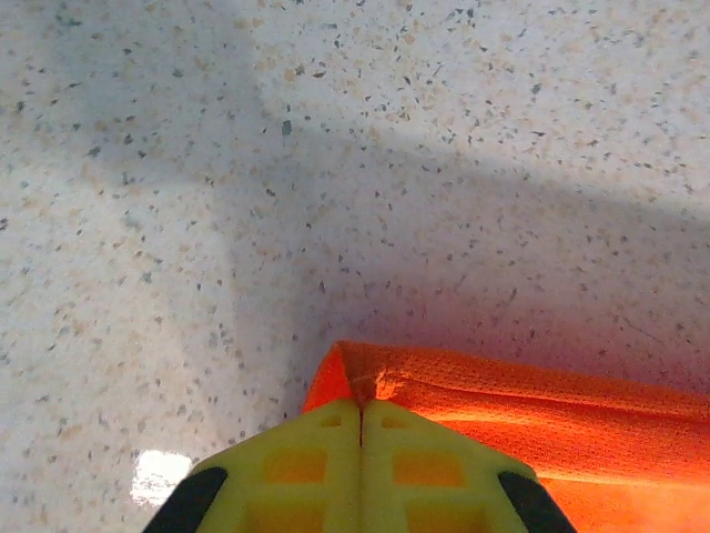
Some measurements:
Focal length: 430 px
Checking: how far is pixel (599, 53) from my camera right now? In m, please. ~0.165 metres
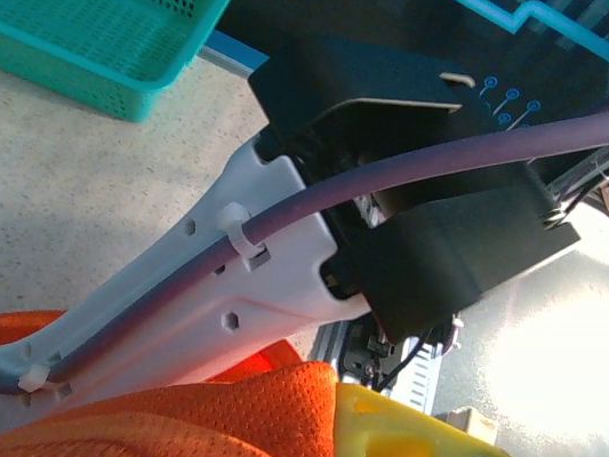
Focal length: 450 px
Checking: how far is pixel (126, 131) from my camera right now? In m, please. ~0.547 metres
